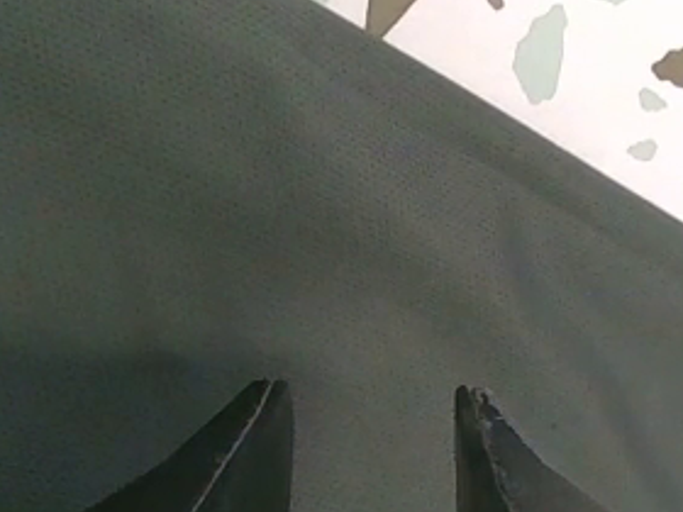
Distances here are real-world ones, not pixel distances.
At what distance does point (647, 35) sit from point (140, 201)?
0.12 m

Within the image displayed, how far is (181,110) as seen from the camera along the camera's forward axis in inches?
6.63

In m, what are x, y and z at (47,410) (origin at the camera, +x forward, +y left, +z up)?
(0.166, 0.050, -0.026)

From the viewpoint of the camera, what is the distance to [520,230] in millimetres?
199

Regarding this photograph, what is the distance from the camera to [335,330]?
0.19 meters

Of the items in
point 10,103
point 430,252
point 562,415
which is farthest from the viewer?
point 562,415

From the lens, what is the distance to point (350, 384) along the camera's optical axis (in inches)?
7.50

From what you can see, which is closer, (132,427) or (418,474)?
(132,427)

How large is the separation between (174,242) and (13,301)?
1.12 inches

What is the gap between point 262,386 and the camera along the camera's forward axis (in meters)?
0.14

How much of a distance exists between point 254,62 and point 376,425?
76 mm

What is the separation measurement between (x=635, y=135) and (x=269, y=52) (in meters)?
0.09

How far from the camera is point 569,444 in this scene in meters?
0.21

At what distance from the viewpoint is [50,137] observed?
0.532ft

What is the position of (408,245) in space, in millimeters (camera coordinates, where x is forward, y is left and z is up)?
(189, -14, 2)

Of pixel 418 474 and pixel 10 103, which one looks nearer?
pixel 10 103

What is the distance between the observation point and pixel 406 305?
0.630 ft

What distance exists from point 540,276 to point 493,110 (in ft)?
0.12

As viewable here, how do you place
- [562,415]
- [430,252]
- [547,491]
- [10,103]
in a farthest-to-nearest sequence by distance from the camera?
[562,415]
[430,252]
[10,103]
[547,491]

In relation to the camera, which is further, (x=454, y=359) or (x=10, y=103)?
(x=454, y=359)

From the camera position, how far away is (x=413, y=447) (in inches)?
7.85

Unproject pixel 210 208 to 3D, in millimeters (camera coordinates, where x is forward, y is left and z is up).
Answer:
(174, 23, 9)

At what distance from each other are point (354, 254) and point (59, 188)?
0.182ft
